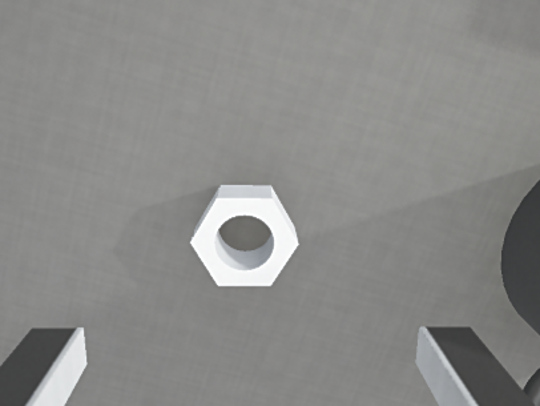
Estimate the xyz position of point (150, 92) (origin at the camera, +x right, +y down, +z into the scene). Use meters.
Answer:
(-0.042, -0.039, 0.162)

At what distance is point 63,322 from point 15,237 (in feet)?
0.129

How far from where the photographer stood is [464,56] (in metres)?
0.162

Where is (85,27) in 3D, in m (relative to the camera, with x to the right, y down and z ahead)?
(-0.062, -0.059, 0.155)

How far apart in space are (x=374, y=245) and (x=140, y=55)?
110 millimetres

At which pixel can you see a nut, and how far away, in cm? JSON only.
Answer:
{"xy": [240, 261], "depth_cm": 17.2}

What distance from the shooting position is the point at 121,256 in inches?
7.09

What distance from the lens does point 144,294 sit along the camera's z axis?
0.185 meters

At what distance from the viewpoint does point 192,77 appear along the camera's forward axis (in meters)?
0.161

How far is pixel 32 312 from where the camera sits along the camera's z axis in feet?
0.610

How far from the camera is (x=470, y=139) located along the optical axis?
171 millimetres

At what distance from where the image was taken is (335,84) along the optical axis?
0.163 m

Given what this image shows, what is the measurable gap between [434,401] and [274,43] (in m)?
0.161

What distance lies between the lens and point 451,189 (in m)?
0.176
